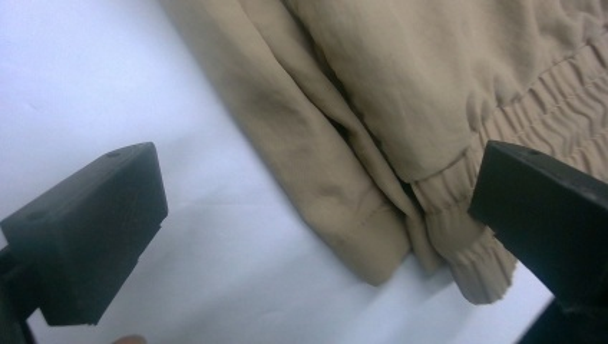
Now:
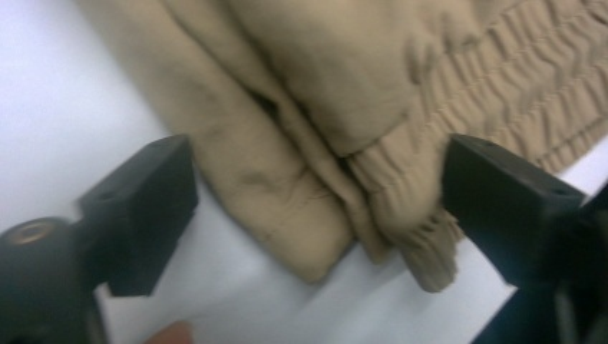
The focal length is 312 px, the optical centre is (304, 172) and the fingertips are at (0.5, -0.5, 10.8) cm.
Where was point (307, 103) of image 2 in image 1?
[383, 137]
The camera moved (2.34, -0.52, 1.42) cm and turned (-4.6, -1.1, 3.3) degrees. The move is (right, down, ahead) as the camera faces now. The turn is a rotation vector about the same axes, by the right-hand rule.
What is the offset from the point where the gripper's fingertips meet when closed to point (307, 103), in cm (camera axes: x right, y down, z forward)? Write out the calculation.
Same point in image 1: (383, 137)
Lens distortion: small
With the camera's turn undone = (383, 137) rotated by (4.6, 1.1, -3.3) degrees = (388, 106)
Parallax in x = 388 − 307 = 81 px
Pixels from centre = 388 − 304 = 84 px
Depth = (focal length × move right − pixels from centre × move ahead) / parallax = (312 × 2.34 − 84 × 1.42) / 81 = (730.08 − 119.28) / 81 = 610.8 / 81 = 7.5 cm
Right of the camera = (x − centre x) × depth / focal length = (307 − 304) × 7.5 / 312 = 0.1 cm
Down from the camera = (y − centre y) × depth / focal length = (103 − 172) × 7.5 / 312 = -1.7 cm
From the fingertips = (right, down, depth) − fingertips = (0.1, -1.7, 7.5) − (0.5, -0.5, 10.8) = (-0.4, -1.2, -3.3) cm
Between the fingers? no
